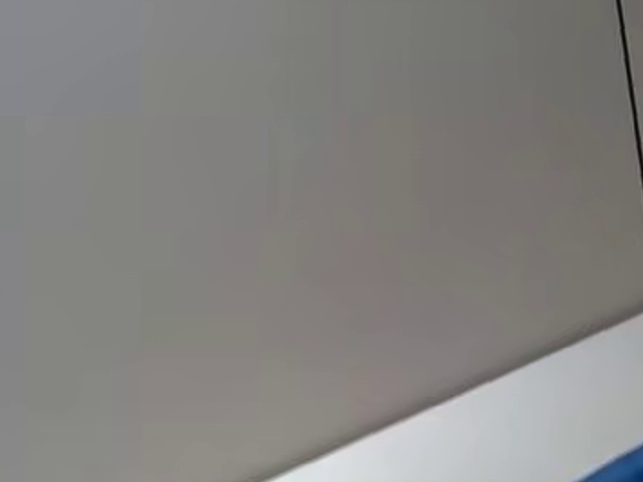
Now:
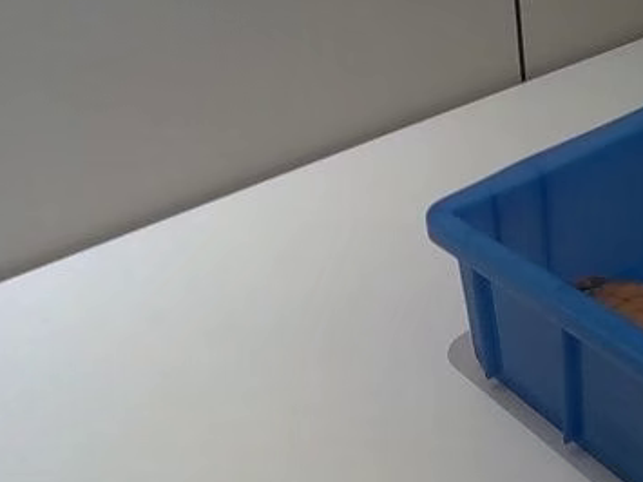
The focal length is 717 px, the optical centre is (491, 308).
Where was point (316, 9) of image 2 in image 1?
[480, 272]
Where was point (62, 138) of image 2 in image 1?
[291, 386]
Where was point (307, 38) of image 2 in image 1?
[473, 294]
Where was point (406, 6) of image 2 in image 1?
[554, 258]
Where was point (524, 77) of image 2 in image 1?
out of view
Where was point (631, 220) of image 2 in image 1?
out of view
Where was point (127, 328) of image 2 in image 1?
out of view
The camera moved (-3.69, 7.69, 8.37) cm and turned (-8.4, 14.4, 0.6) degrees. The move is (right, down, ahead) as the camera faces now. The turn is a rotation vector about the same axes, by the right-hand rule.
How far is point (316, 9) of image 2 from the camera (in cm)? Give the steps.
Match in image 1: (480, 272)
Lens distortion: small
With the camera's turn undone = (480, 272) rotated by (8.4, -14.4, -0.6) degrees = (292, 162)
Parallax in y = 162 − 9 = 153 px
Pixels from centre = 162 − 308 = -146 px
Depth = (focal length × move down − pixels from centre × move ahead) / parallax = (717 × 7.69 − (-146) × 8.37) / 153 = (5513.73 − (-1222.02)) / 153 = 6735.75 / 153 = 44.0 cm
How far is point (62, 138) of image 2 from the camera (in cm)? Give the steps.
Match in image 1: (291, 386)
Lens distortion: small
With the camera's turn undone = (291, 386) rotated by (8.4, -14.4, -0.6) degrees = (79, 286)
Parallax in y = 286 − 138 = 148 px
Pixels from centre = 286 − 308 = -22 px
Depth = (focal length × move down − pixels from centre × move ahead) / parallax = (717 × 7.69 − (-22) × 8.37) / 148 = (5513.73 − (-184.14)) / 148 = 5697.87 / 148 = 38.5 cm
